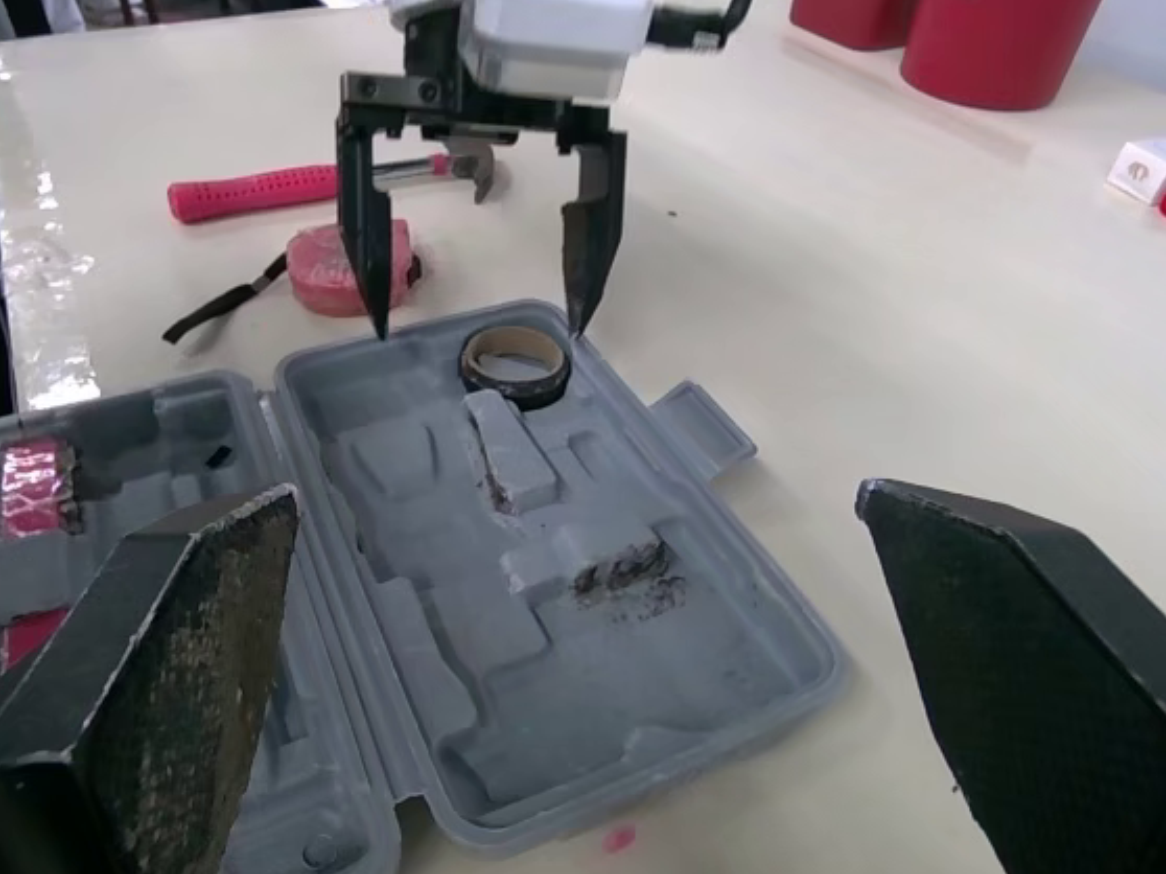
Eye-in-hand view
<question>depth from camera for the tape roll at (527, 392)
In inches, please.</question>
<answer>I'd estimate 11.8in.</answer>
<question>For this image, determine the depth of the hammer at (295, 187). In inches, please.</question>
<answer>17.0in.</answer>
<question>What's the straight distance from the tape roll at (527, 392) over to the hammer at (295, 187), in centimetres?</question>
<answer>It's about 21.3cm.</answer>
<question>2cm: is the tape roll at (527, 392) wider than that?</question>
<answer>Yes</answer>
